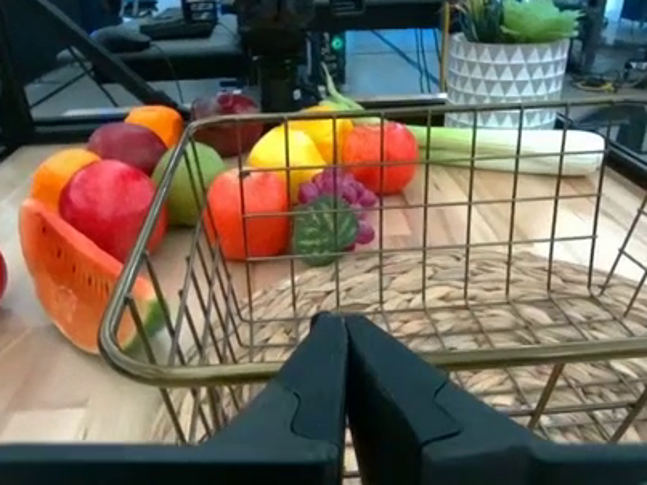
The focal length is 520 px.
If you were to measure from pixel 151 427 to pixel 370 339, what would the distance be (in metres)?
0.220

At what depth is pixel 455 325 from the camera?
337 mm

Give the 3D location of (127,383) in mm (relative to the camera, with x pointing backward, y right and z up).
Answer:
(-302, -116, -83)

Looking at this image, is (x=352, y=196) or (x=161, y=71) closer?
(x=352, y=196)

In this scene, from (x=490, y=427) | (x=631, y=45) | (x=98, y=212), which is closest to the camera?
(x=490, y=427)

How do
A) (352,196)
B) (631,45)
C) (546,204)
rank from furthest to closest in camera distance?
1. (631,45)
2. (546,204)
3. (352,196)

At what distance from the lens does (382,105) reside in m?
0.779

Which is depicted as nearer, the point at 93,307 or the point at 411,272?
the point at 93,307

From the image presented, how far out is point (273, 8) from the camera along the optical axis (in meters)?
0.479

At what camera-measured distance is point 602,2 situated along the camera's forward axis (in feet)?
14.100

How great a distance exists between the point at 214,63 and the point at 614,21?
484.6 cm

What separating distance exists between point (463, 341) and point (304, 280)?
121mm

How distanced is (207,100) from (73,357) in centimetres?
38.9

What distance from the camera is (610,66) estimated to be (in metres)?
4.446

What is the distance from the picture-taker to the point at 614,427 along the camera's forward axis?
263 millimetres

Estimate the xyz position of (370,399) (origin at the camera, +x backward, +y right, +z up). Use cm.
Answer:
(-8.1, 0.7, -2.4)

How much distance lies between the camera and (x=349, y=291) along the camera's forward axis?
37.2 centimetres

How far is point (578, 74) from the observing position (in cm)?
447.6

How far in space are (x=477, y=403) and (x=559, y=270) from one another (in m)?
0.367

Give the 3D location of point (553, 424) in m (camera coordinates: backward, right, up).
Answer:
(-0.264, 0.115, -0.091)

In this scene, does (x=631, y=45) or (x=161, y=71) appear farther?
(x=631, y=45)

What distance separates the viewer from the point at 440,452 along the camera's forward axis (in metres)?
0.057

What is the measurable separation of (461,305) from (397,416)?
0.297 meters
